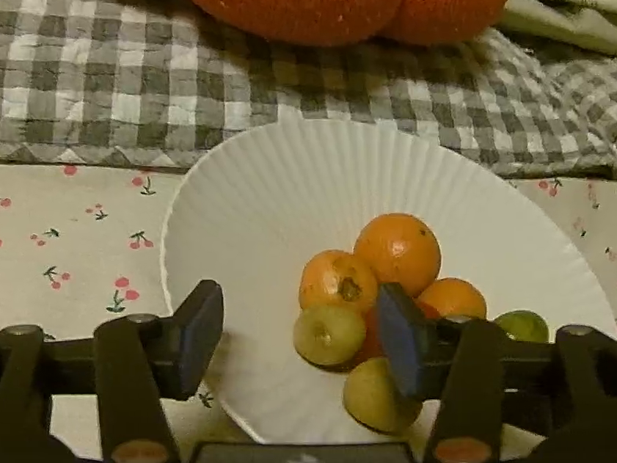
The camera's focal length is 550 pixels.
Input: Scanning the photo from top to bottom, which of the yellow-green fruit at (329,334) or the oranges would you reach last?
Output: the yellow-green fruit
Input: With y measured upward from the image's bottom edge, which of the oranges or the yellow-green fruit at (329,334) comes first when sorting by y ascending?
Output: the yellow-green fruit
